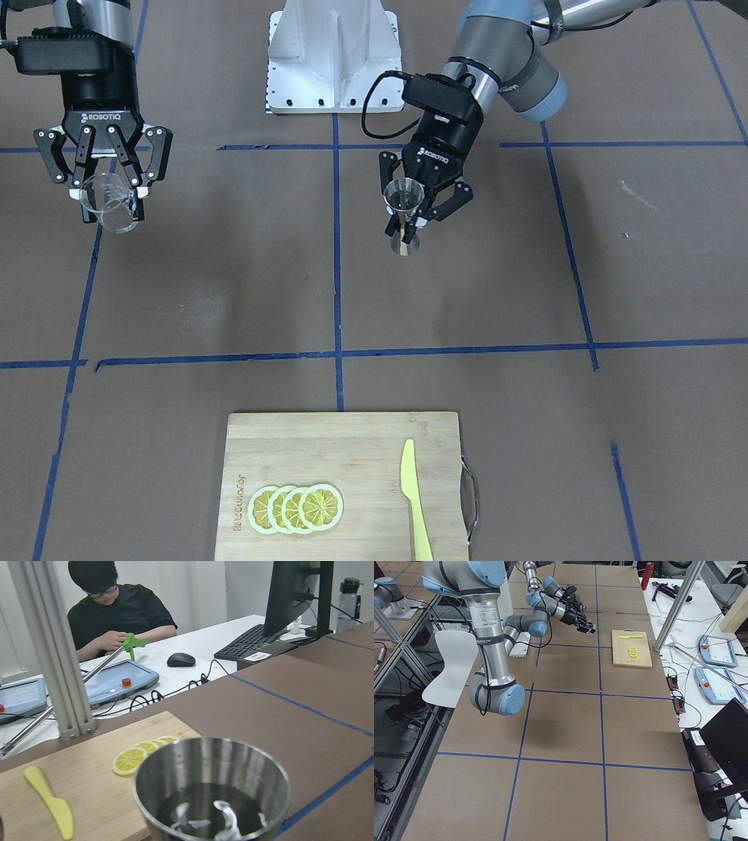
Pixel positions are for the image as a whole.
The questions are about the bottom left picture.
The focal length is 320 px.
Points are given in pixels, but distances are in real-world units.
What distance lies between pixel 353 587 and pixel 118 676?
0.898 metres

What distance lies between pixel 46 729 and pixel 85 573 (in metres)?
0.794

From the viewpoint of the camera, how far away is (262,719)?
25.01 inches

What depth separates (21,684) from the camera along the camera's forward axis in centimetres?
106.2

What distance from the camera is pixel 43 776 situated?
0.492 metres

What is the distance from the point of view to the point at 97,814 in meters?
0.423

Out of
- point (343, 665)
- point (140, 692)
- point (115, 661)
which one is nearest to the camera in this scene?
point (343, 665)

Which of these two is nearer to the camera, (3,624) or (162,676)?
(162,676)

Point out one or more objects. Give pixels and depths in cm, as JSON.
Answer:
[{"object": "desk", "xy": [165, 661], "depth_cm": 124.9}]

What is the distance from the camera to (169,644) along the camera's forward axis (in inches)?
55.82

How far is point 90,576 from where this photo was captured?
136.9 centimetres

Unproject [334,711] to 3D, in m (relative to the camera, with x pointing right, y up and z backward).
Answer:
(0.286, -0.021, -0.639)

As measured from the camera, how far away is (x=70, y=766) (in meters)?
0.515

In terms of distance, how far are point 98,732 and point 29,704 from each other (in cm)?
43.2

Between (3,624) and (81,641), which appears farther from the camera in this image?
(3,624)

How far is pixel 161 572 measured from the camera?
8.784 ft

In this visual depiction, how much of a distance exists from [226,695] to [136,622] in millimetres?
972

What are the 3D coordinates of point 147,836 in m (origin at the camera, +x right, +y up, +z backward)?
(-0.049, -0.170, -0.407)
